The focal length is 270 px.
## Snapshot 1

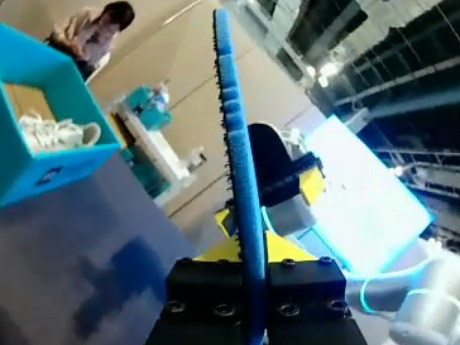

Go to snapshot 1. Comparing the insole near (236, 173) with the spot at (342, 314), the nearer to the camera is the spot at (342, 314).
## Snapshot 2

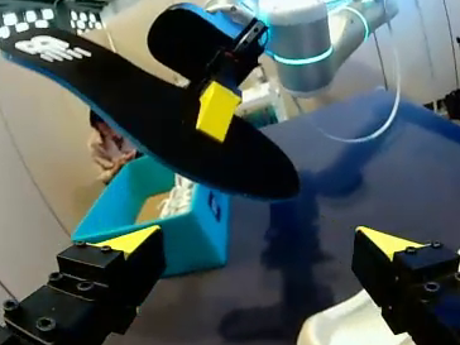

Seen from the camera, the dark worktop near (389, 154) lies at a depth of 56 cm.
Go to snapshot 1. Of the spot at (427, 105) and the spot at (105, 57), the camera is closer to the spot at (105, 57).
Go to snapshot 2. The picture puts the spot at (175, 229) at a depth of 44 cm.
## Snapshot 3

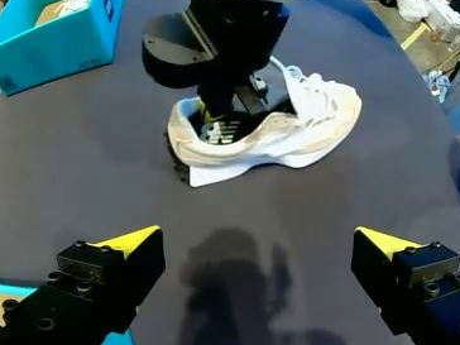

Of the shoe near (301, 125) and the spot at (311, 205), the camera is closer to the shoe near (301, 125).
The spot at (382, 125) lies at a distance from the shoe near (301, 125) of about 20 cm.
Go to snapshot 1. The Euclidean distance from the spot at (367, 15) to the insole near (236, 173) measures 570 cm.
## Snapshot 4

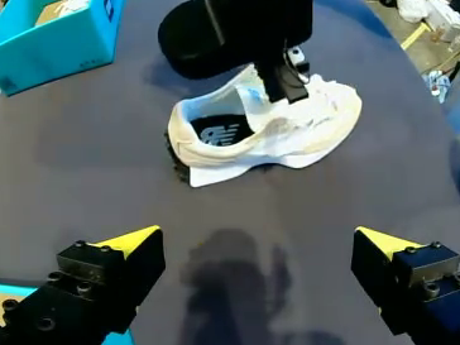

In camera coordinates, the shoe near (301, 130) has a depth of 32 cm.
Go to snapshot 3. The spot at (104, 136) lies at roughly 41 cm from the camera.
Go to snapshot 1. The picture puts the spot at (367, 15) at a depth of 410 cm.
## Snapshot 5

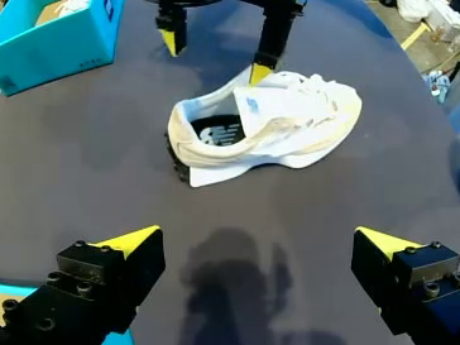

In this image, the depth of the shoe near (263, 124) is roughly 29 cm.
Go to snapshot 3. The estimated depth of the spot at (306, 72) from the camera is 45 cm.
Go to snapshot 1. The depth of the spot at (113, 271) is 52 cm.
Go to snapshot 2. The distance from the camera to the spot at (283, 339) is 31 cm.
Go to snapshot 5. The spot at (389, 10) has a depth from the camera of 170 cm.
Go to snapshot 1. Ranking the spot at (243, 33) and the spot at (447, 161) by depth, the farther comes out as the spot at (447, 161).
